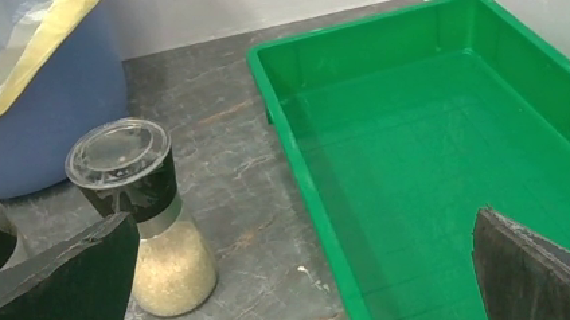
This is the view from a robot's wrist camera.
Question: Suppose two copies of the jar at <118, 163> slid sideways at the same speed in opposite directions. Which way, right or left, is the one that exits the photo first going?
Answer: left

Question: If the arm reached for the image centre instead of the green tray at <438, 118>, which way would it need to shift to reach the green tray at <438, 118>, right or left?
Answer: right

